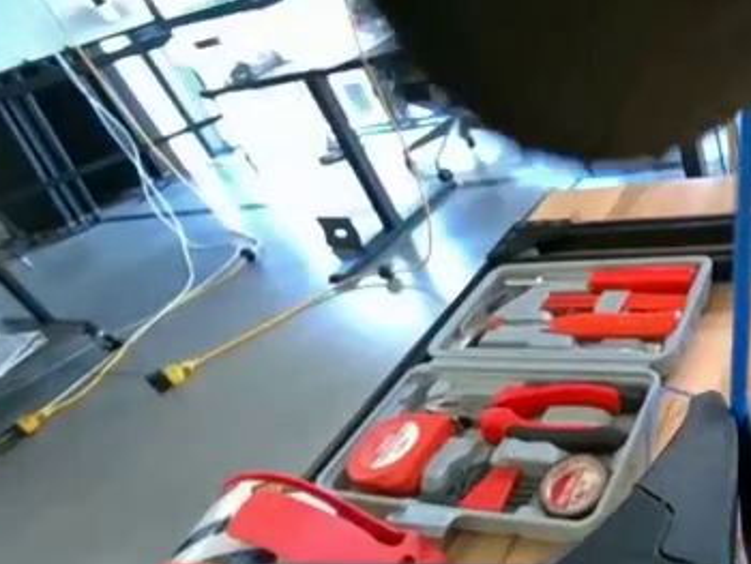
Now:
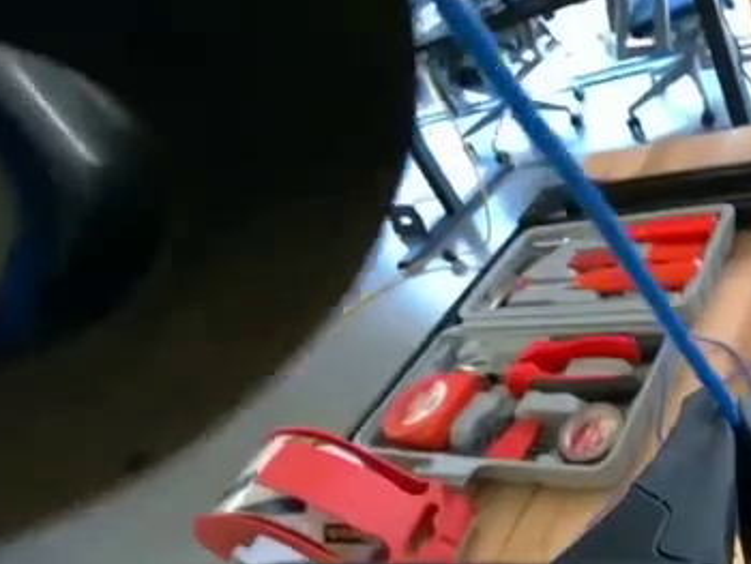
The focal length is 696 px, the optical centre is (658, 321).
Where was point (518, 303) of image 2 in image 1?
[490, 343]
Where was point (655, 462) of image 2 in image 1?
on the gripper
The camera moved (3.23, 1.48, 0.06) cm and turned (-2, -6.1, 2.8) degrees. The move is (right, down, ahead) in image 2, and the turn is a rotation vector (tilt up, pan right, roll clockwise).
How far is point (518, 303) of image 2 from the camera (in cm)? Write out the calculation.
In image 1: (490, 343)
Lens distortion: small
Corrected for the turn = (490, 343) rotated by (2, 6.1, -2.8) degrees = (567, 325)
Parallax in x = 567 - 518 = 49 px
Pixels from centre = 567 - 658 = -91 px
Depth = (focal length * move right - pixels from centre * move ahead) / parallax = (696 * 3.23 - (-91) * 0.06) / 49 = (2248.08 - (-5.46)) / 49 = 2253.54 / 49 = 46.0 cm
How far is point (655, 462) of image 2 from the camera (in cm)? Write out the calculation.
In image 1: it moves with the camera, so can't triangulate
Depth: about 8.1 cm
